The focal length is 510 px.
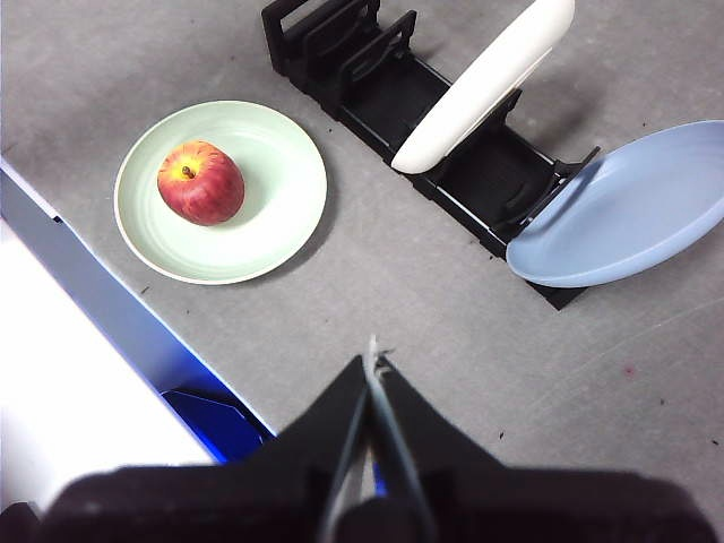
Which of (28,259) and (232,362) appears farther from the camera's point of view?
(28,259)

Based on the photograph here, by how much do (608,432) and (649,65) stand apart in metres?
0.422

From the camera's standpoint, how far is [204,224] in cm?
47.1

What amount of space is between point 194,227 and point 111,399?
0.560 ft

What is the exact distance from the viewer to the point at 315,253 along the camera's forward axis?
0.497 meters

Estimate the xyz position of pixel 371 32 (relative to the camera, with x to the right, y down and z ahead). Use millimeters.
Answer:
(1, -269, 579)

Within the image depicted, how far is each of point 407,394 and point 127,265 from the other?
44.8cm

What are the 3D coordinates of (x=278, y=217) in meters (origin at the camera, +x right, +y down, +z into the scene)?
(-0.091, -0.052, 0.504)

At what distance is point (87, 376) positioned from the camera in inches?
17.57

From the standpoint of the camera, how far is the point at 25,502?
0.414 meters

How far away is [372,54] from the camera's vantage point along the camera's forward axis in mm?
528

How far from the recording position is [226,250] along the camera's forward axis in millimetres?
490

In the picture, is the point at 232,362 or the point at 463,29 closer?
the point at 232,362

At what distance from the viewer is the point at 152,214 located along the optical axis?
49.7 centimetres

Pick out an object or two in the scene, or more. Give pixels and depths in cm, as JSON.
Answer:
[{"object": "blue plate", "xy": [634, 208], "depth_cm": 43.1}, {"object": "red apple", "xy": [201, 182], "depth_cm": 44.3}, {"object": "cream-white plate", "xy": [487, 79], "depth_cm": 34.8}, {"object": "plate rack", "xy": [385, 95], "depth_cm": 55.6}, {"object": "green plate", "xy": [273, 192], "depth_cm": 51.5}]

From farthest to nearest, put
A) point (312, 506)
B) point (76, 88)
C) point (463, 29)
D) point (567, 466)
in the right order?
point (463, 29)
point (76, 88)
point (567, 466)
point (312, 506)

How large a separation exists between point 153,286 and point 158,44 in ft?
0.957

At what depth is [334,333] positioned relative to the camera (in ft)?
1.538
